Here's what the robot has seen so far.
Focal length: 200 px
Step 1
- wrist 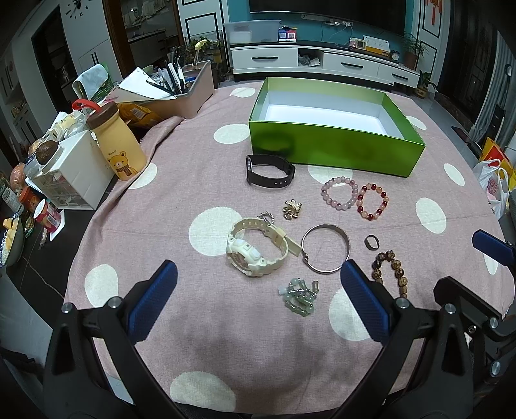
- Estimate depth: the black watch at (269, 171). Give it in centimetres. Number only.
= 29.4
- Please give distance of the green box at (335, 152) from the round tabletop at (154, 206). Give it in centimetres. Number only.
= 27.8
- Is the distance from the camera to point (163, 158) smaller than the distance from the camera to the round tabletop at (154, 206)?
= No.
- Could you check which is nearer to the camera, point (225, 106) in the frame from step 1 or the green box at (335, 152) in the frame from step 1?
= green box at (335, 152) in the frame from step 1
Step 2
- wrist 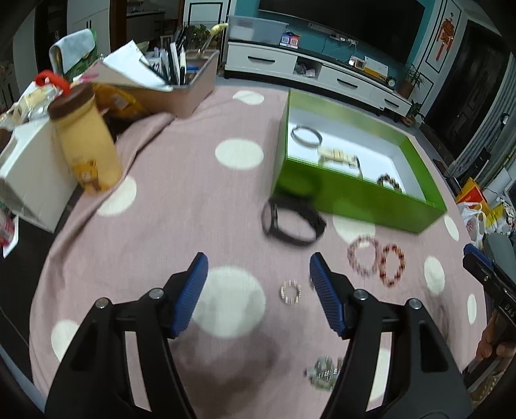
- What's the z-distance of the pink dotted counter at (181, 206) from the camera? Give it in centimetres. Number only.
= 21.8
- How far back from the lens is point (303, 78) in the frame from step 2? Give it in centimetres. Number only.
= 150.5
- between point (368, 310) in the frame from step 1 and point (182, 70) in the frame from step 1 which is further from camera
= point (182, 70) in the frame from step 1
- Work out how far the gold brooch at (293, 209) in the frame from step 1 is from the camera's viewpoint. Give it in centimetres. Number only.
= 23.8
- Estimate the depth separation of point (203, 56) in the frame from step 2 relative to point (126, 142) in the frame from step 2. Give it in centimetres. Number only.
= 7.3
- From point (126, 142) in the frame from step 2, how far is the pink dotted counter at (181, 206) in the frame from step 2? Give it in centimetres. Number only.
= 15.4
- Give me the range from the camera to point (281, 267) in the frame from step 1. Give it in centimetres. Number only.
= 20.9
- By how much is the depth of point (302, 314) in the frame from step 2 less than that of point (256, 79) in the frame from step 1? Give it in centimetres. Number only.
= 146.8
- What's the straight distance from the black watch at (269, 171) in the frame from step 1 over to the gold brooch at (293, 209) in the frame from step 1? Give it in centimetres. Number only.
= 8.2
